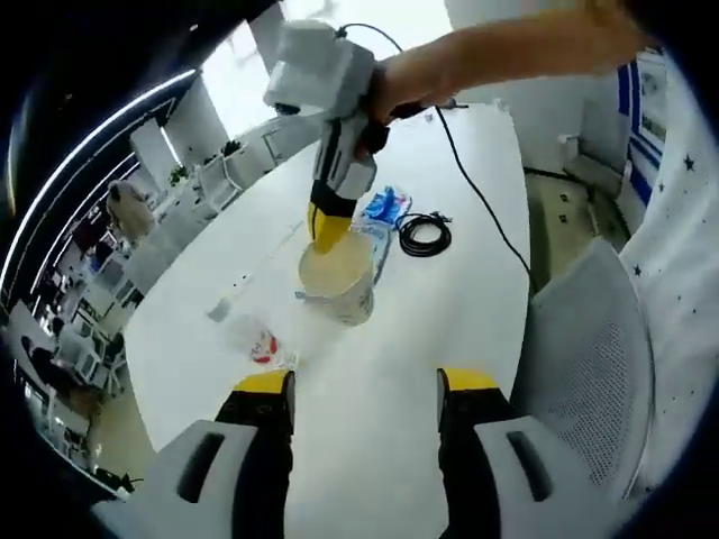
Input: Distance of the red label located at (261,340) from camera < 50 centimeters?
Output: yes
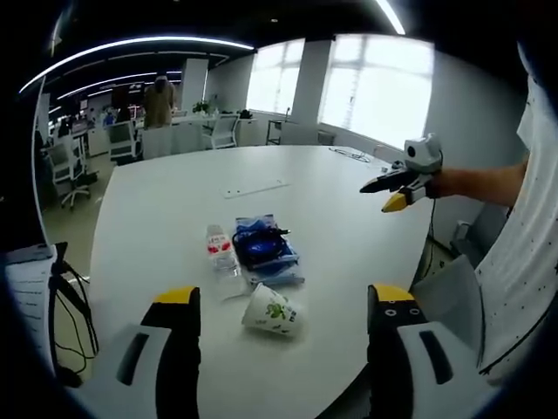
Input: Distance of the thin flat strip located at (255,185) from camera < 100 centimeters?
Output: yes
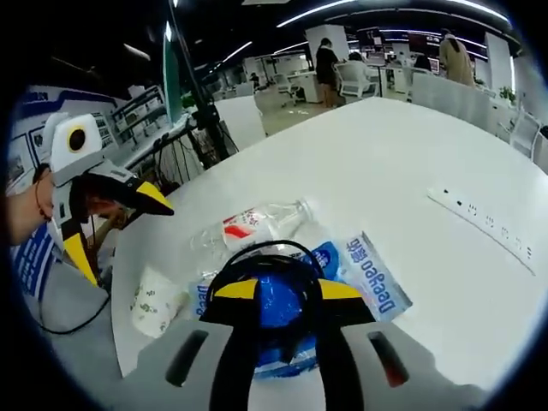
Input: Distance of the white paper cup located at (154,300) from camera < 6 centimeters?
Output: no
